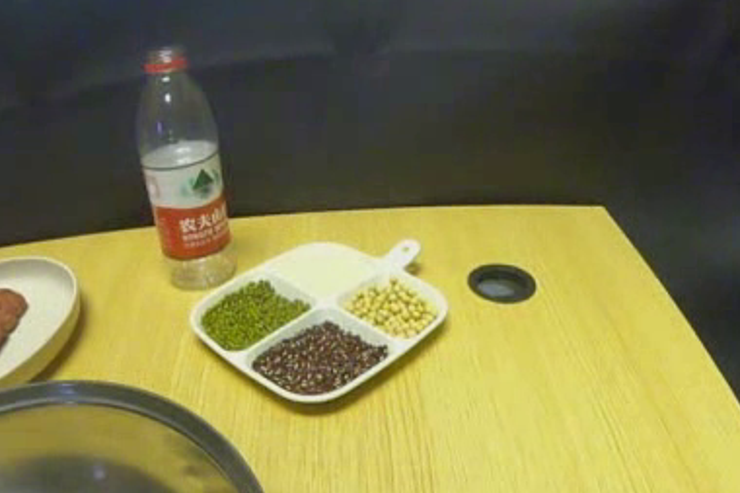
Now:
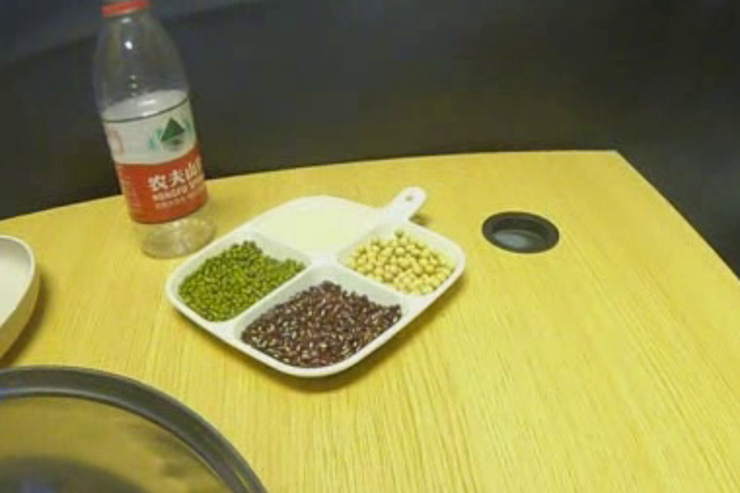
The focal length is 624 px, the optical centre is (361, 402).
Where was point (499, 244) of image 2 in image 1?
[481, 293]
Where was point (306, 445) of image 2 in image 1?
[300, 458]
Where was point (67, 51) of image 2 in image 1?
[110, 93]
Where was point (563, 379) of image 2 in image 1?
[519, 415]
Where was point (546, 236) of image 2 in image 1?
[524, 288]
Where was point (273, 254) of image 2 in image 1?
[284, 293]
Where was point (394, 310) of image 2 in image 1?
[382, 350]
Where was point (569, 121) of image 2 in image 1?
[560, 177]
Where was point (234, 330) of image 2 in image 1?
[246, 359]
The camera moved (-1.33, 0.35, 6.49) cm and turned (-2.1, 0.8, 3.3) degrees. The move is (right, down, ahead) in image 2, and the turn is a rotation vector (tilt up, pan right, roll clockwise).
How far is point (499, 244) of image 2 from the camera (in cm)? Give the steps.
Match in image 1: (481, 293)
Lens distortion: too large to triangulate
Depth ≈ 41.1 cm
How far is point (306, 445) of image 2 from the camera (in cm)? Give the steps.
Match in image 1: (300, 458)
Lens distortion: too large to triangulate
Depth ≈ 30.1 cm
